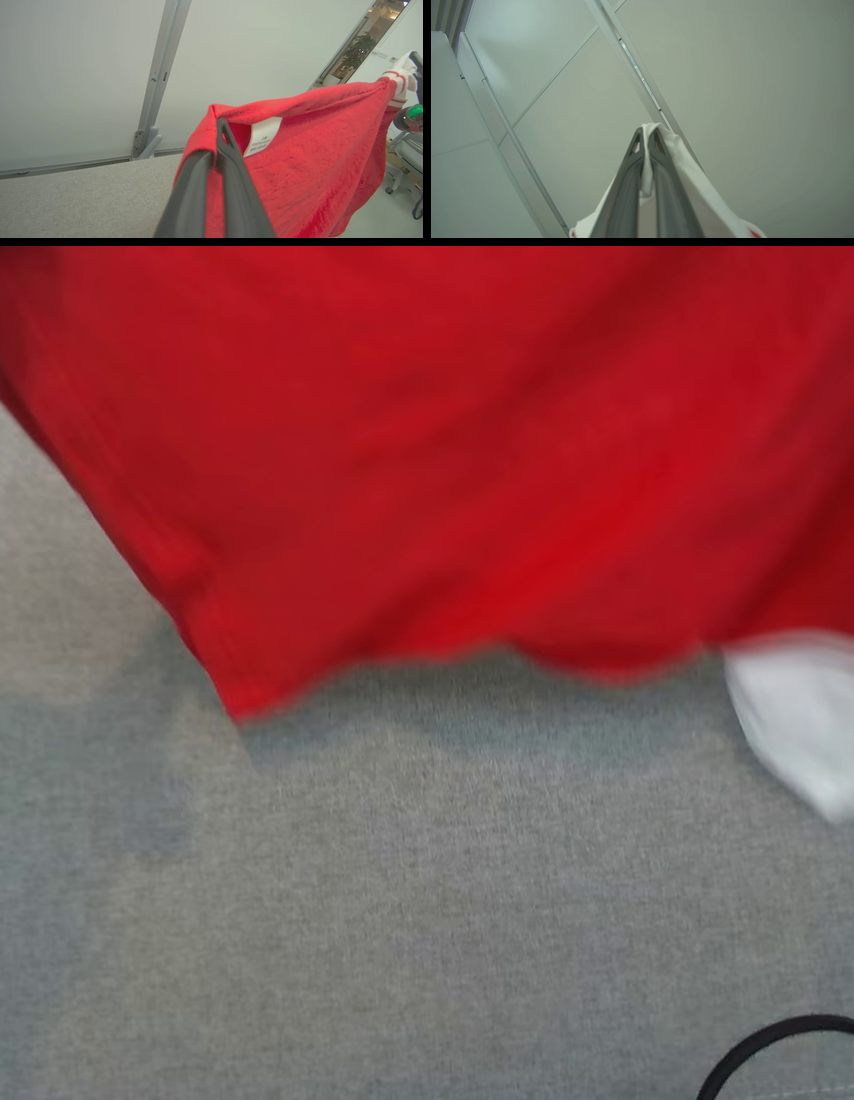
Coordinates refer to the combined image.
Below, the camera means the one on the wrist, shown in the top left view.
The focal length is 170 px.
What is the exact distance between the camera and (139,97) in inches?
23.64

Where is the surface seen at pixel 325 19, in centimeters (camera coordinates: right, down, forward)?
(54.9, -48.0, 80.0)

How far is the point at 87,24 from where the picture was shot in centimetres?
40.1

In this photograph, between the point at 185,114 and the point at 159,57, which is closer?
the point at 159,57

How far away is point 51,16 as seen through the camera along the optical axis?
357 millimetres

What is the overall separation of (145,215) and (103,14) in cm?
47.5

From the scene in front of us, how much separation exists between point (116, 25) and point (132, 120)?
0.338 meters

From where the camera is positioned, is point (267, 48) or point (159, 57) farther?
point (267, 48)

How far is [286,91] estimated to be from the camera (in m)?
1.042

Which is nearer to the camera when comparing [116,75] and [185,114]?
[116,75]

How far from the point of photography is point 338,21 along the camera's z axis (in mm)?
857

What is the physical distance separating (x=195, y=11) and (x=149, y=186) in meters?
0.514

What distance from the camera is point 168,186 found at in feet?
1.357

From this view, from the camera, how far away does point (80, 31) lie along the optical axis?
402 mm

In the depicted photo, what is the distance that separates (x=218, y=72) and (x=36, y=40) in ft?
1.838

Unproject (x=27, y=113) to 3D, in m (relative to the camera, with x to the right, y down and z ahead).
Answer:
(-0.529, -0.016, 0.458)

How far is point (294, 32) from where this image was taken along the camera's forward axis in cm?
76.3
